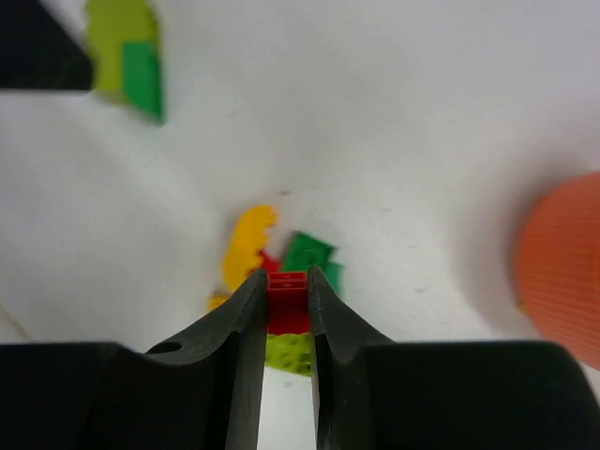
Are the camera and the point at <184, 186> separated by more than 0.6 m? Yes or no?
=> no
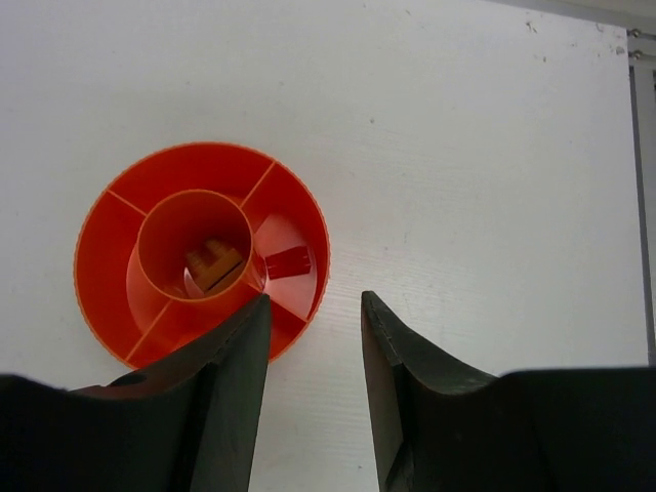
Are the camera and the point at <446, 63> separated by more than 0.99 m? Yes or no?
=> no
